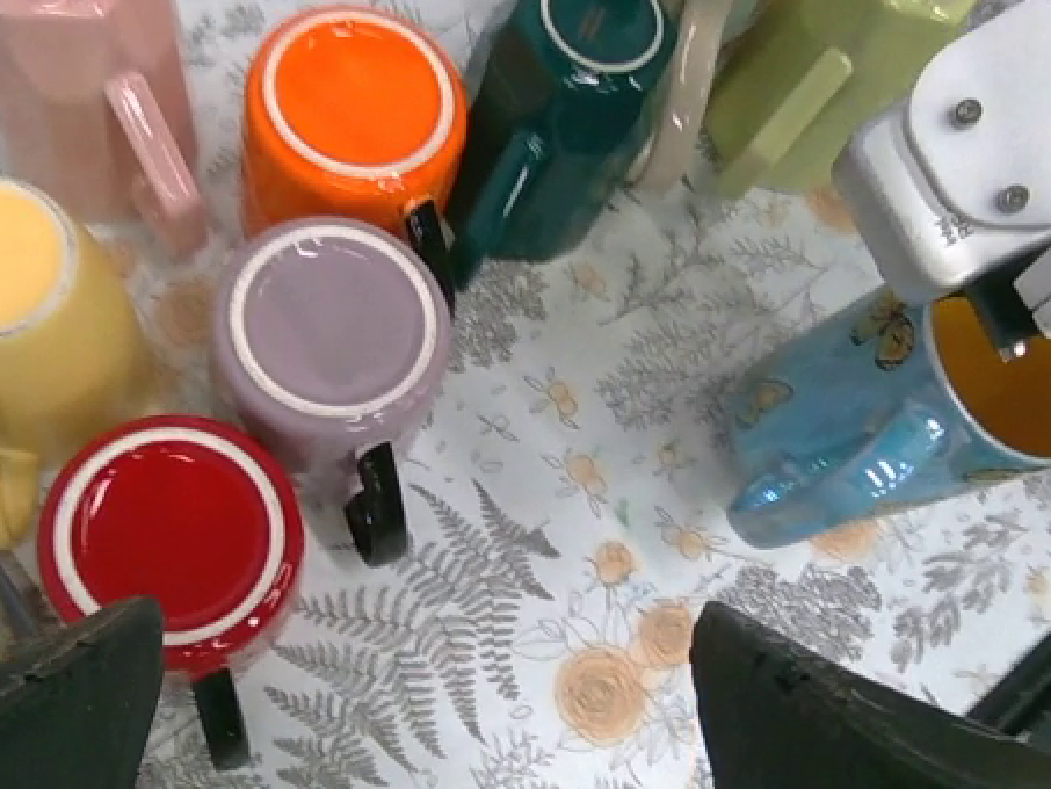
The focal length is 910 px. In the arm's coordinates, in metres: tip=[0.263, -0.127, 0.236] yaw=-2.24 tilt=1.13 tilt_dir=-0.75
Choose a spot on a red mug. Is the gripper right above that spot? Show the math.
Red mug: at (175, 509)
Where the gripper would land: (324, 691)
Error right in the image ≈ -0.055 m
Error up in the image ≈ 0.050 m
Image right, in the arm's axes = (cos(yaw), sin(yaw)) = (cos(-2.24), sin(-2.24)) = (-0.620, -0.784)
Image up, in the arm's axes = (-sin(yaw), cos(yaw)) = (0.784, -0.620)
Move = error right × image right + error up × image up = -0.055 × (-0.620, -0.784) + 0.050 × (0.784, -0.620) = (0.073, 0.012) m
New position = tip + move = (0.263, -0.127) + (0.073, 0.012) = (0.336, -0.115) m
Distance to move = √(0.073² + 0.012²) = 0.074 m
Lined up (within 0.02 m)? 0.074 ≥ 0.02, so no
